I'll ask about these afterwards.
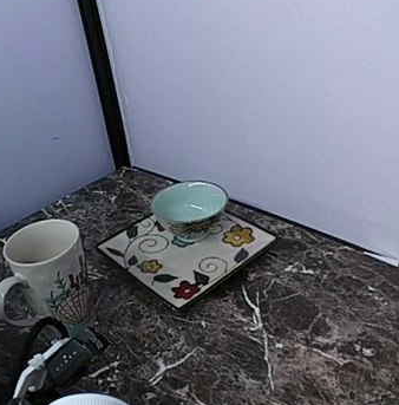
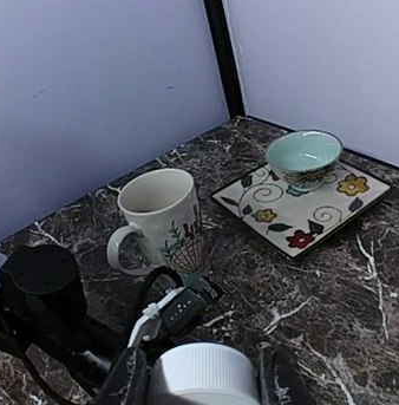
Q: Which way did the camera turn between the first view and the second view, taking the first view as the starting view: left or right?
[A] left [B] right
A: [A] left
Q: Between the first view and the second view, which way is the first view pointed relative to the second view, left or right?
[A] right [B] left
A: [A] right
